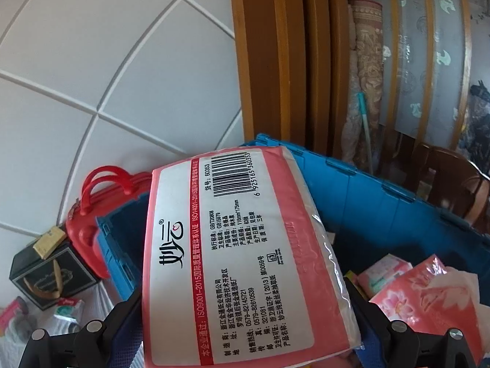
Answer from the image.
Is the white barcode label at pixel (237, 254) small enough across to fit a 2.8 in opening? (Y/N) Y
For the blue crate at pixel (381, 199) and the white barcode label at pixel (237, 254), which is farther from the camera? The blue crate sits farther back.
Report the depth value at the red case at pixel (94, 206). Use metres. Around 0.477 m.
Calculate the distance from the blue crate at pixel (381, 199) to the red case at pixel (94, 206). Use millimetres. About 632 mm.
